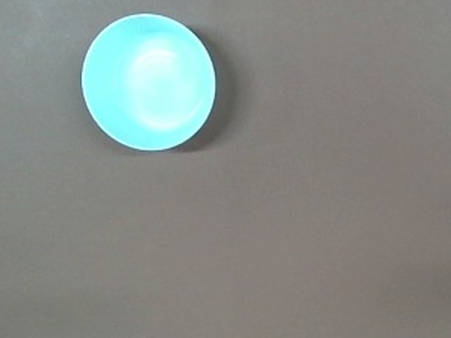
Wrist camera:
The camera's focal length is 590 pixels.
the blue bowl at pixel (149, 70) real width (mm): 120
estimated depth of the blue bowl at pixel (149, 70) (mm): 554
